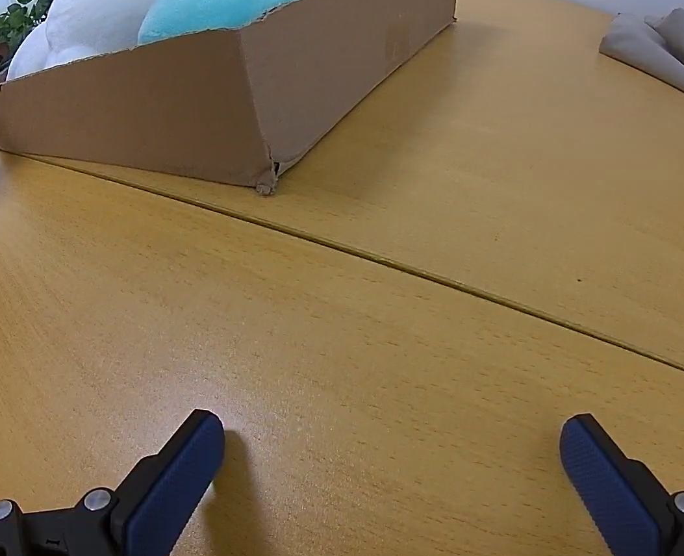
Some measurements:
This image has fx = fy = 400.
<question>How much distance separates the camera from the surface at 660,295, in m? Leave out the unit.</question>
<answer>0.127</answer>
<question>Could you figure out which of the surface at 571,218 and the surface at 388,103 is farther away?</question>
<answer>surface at 388,103</answer>
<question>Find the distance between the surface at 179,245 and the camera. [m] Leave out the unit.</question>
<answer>0.171</answer>
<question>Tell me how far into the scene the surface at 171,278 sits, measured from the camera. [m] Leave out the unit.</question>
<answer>0.158</answer>
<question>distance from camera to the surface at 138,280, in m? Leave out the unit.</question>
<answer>0.160</answer>
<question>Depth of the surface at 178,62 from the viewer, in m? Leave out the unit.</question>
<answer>0.141</answer>
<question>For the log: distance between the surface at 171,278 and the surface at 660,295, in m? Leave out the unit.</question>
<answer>0.204</answer>
